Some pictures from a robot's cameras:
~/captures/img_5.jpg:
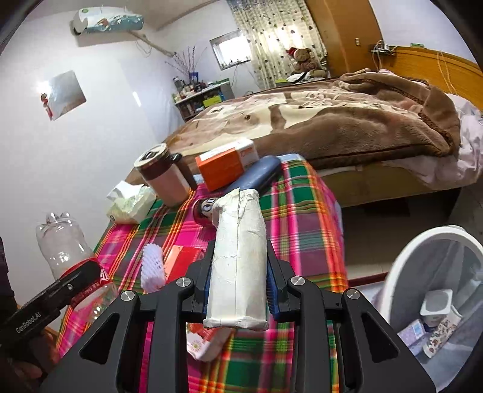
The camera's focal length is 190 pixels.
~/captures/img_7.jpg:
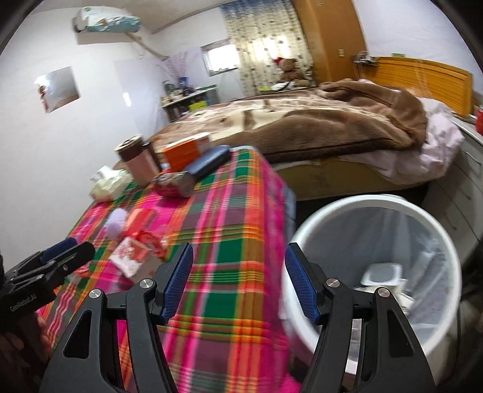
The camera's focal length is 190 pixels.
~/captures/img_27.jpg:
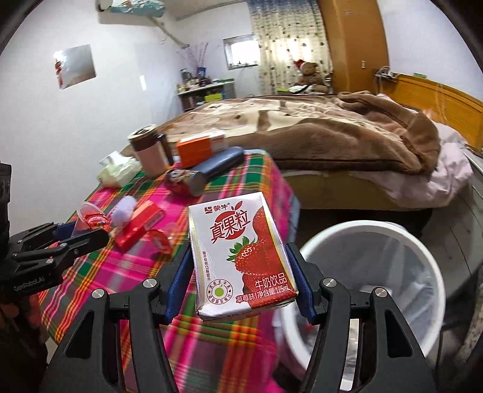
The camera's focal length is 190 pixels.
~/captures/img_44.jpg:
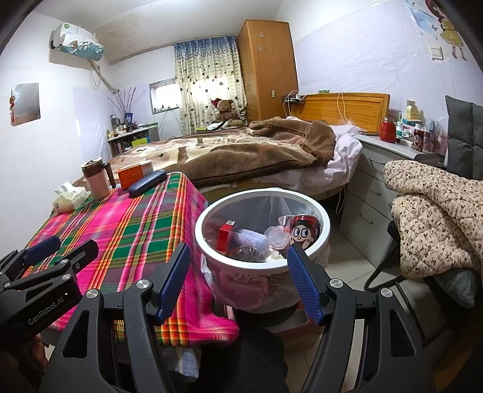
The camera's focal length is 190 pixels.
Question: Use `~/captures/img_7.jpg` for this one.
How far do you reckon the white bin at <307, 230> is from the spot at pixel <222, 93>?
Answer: I'd say 280.0 centimeters.

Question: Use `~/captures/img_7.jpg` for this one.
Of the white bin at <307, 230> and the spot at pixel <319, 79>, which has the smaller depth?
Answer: The white bin at <307, 230>.

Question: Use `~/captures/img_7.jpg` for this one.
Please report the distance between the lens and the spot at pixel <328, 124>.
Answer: 55.6 centimeters.

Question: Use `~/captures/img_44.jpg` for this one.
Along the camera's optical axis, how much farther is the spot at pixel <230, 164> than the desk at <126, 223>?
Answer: About 44.9 centimeters.

